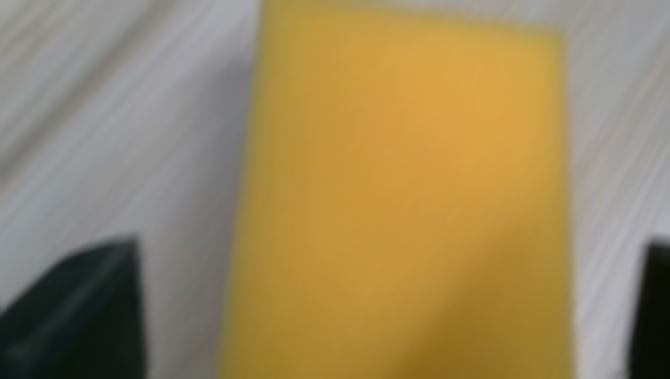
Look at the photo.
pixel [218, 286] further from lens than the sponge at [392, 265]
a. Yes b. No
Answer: a. Yes
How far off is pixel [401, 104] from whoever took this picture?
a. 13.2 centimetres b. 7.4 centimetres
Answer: a. 13.2 centimetres
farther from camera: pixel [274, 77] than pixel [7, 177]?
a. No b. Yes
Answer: a. No
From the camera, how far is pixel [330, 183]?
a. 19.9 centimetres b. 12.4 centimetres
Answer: b. 12.4 centimetres
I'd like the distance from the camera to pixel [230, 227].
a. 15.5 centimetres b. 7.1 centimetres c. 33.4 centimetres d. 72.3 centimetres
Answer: a. 15.5 centimetres
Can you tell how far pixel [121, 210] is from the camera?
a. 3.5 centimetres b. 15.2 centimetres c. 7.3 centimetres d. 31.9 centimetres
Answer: b. 15.2 centimetres
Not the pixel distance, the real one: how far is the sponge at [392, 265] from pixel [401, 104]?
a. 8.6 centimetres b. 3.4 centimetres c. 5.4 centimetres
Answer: b. 3.4 centimetres
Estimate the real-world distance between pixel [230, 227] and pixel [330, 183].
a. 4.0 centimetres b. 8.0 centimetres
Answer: a. 4.0 centimetres
